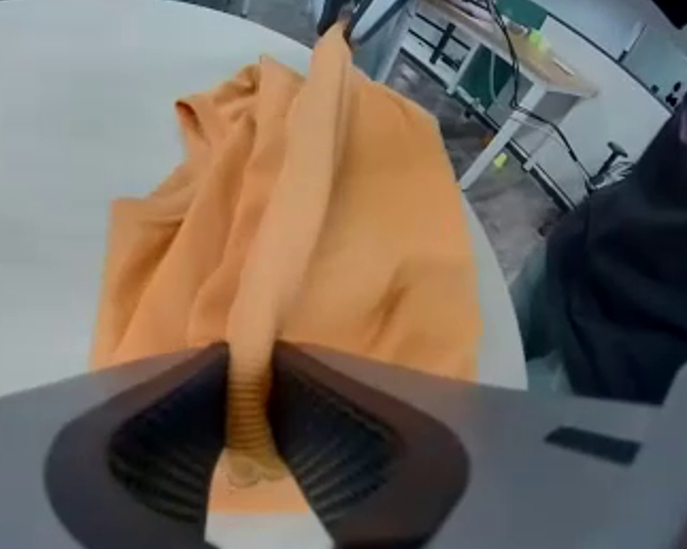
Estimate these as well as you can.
i need the depth for the spot at pixel x=45, y=250
Measure in mm. Roughly is fine. Digits only.
Answer:
151
i need the depth for the spot at pixel x=58, y=358
Measure in mm. Roughly is fine. Digits only.
Answer:
135
i need the depth for the spot at pixel x=332, y=318
Measure in mm. Roughly is fine. Digits only.
Answer:
204
i need the depth for the spot at pixel x=462, y=318
Measure in mm. Roughly is fine. Digits only.
Answer:
224
i need the depth for the spot at pixel x=454, y=243
Measure in mm. Roughly is fine. Digits only.
Answer:
272
i need the depth for the spot at pixel x=37, y=13
Measure in mm. Roughly is fine. Digits only.
Answer:
235
What's the depth to the spot at pixel x=524, y=226? Measure in mm. Roughly is fine. Digits only.
Answer:
1891
